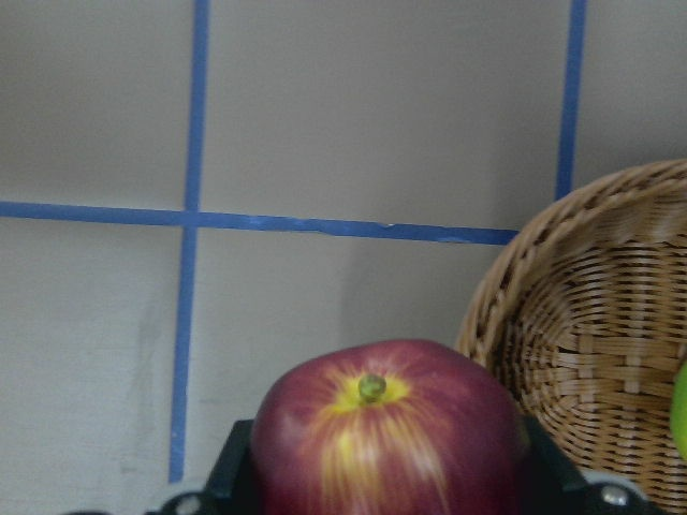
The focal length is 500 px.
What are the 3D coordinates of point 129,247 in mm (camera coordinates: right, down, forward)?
(-140, -7, 322)

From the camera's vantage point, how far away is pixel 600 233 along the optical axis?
28.4 centimetres

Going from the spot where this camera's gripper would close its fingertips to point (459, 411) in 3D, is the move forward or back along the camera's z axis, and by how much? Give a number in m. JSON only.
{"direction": "back", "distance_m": 0.024}

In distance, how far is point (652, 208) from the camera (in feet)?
0.884

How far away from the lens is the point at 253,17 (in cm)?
31.3

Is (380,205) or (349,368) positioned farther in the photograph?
(380,205)

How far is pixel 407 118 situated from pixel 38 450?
326 millimetres

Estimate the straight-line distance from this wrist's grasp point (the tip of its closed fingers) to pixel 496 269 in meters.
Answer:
0.123

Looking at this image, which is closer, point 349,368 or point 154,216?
point 349,368

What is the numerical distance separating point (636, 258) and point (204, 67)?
293 mm

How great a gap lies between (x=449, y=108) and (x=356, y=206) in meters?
0.084

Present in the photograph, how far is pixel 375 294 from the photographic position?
31.9 centimetres

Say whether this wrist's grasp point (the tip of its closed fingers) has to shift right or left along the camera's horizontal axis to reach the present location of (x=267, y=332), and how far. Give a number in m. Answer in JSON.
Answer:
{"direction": "left", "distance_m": 0.062}

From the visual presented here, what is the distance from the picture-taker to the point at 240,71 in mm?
315

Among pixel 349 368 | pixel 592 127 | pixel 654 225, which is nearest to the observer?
pixel 349 368

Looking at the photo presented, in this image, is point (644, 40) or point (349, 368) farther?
point (644, 40)

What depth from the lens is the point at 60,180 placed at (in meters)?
0.321

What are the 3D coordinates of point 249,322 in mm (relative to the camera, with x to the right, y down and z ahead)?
(-62, 42, 322)

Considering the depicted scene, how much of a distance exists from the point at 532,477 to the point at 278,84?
265mm

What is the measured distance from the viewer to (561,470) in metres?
0.118

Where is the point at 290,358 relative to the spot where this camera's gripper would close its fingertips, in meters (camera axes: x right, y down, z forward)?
(-0.047, 0.008, 0.162)

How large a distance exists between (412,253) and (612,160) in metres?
0.137

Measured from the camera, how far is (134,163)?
32.0cm

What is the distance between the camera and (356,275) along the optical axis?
1.045 ft

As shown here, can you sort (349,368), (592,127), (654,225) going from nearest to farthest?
(349,368) → (654,225) → (592,127)

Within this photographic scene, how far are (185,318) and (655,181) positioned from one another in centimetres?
28.0

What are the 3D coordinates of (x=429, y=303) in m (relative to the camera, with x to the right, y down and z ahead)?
(0.053, 0.029, 0.318)
